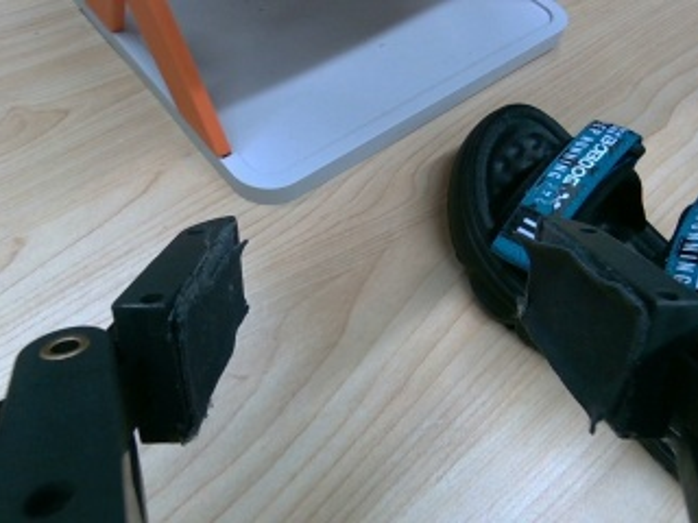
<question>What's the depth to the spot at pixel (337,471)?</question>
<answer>About 6.7 inches</answer>
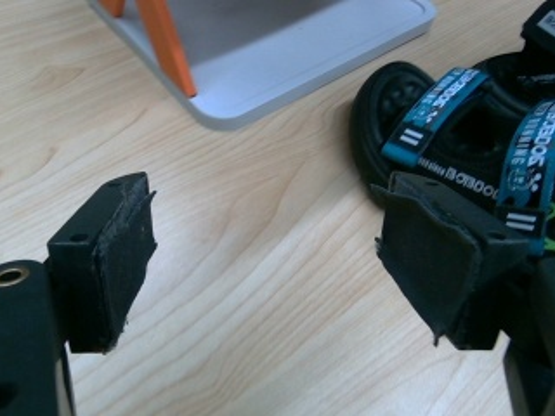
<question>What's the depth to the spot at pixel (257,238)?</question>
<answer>About 8.3 inches</answer>
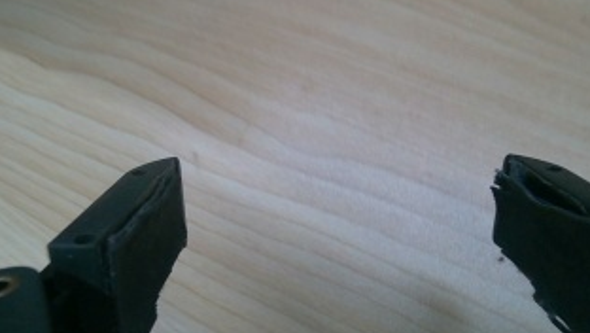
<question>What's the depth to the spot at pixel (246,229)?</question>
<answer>About 5.5 inches</answer>
